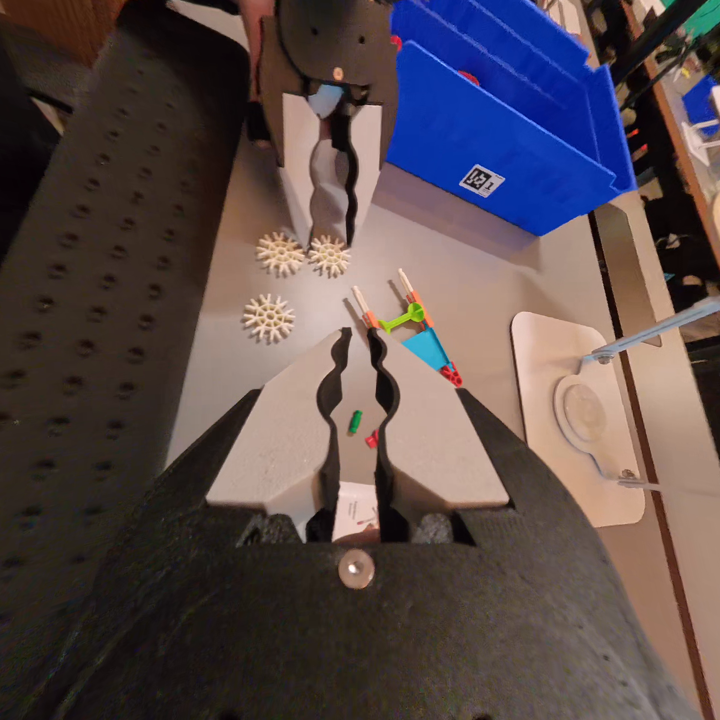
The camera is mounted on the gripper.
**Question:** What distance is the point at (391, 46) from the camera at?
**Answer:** 19.9 centimeters

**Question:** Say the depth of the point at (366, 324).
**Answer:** 26.2 centimeters

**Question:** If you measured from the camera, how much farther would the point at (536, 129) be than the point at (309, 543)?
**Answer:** 22.1 centimeters

